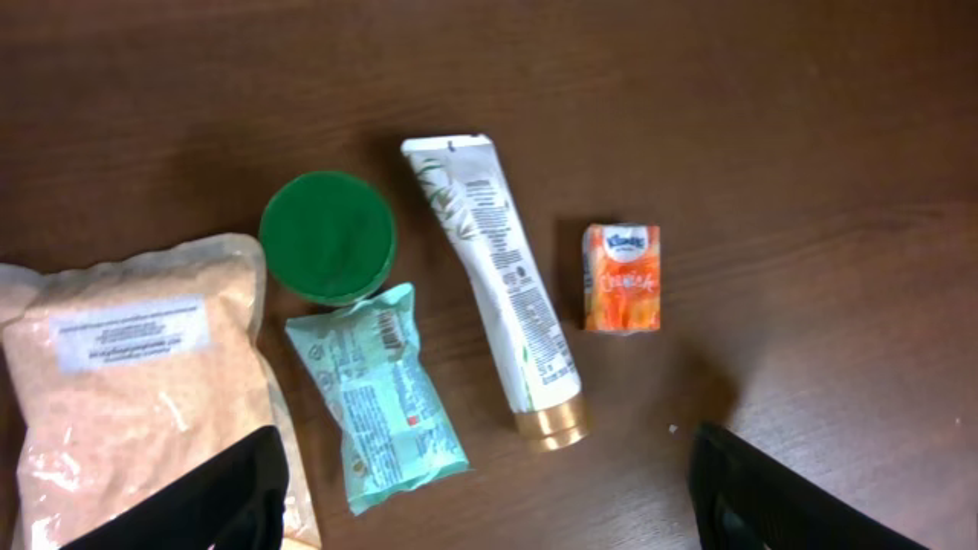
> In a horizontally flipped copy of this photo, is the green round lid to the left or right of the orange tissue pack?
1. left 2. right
2.
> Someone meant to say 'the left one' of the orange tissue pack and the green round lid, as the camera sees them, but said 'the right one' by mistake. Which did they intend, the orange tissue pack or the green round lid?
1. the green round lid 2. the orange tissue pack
1.
